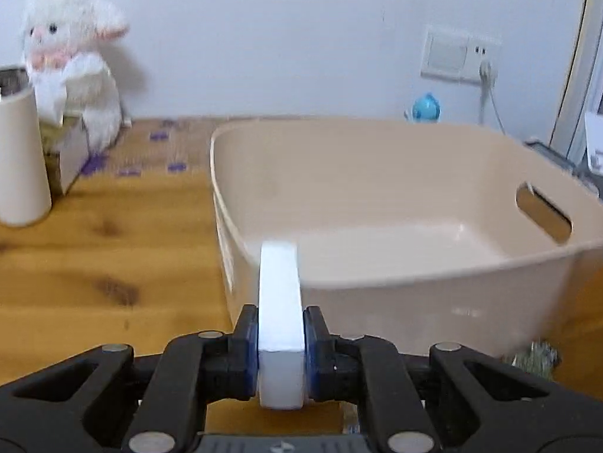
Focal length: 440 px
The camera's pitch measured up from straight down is 56 deg.
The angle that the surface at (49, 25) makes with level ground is 73 deg.
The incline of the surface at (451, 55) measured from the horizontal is 90 deg.
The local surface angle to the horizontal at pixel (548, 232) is 84 deg.
